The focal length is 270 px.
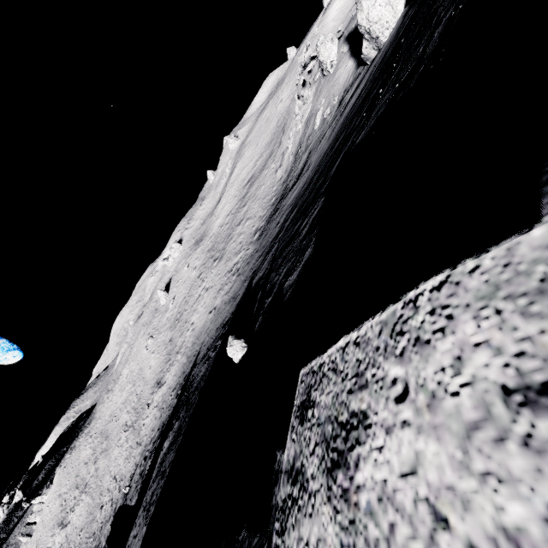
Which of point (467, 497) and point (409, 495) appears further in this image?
point (409, 495)

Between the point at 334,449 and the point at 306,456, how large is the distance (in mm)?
285

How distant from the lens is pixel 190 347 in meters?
29.7

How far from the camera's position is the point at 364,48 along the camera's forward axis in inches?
549

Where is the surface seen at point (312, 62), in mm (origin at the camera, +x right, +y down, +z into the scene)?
(4050, -21942, 28484)

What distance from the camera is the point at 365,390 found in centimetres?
115

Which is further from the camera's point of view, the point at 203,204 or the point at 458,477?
the point at 203,204

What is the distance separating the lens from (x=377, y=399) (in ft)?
3.49

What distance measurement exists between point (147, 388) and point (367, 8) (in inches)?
1934

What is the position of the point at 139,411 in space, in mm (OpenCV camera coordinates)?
(-20113, 20627, 41125)

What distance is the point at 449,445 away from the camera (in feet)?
2.48

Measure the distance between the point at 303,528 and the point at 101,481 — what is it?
55041mm

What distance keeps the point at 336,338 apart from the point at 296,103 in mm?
30556

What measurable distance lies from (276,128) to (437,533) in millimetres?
46970

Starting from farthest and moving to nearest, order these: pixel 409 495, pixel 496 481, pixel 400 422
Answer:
pixel 400 422
pixel 409 495
pixel 496 481

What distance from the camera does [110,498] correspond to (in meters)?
32.8

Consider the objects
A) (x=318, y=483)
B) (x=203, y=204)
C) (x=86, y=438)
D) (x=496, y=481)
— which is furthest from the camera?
(x=203, y=204)

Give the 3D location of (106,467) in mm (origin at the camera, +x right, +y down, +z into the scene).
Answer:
(-25297, 29178, 41406)

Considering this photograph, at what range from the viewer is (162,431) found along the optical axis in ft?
67.9

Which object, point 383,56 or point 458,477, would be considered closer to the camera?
point 458,477

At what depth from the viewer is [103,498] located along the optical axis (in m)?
36.2

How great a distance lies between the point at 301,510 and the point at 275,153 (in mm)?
38447

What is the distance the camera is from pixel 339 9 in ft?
92.6
